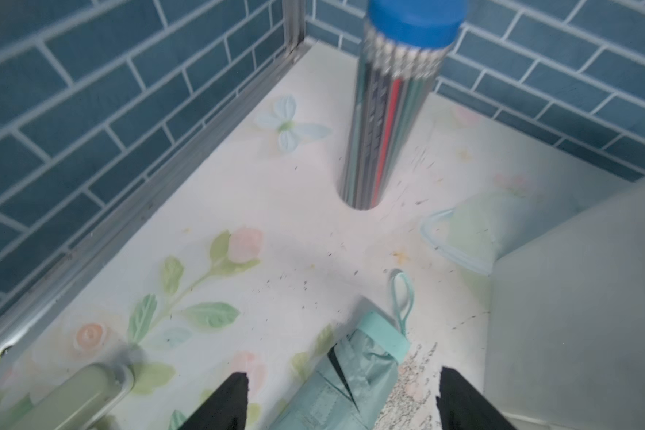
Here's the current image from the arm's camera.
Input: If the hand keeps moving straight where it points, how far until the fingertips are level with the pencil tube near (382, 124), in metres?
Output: 0.17 m
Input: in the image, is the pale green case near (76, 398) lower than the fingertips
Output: Yes
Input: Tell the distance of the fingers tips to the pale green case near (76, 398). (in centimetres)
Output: 24 cm
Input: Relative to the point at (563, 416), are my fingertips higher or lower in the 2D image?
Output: Higher
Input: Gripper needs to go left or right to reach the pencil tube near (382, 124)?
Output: Right
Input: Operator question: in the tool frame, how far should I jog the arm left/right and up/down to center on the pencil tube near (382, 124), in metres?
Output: 0.04 m right and 0.07 m up
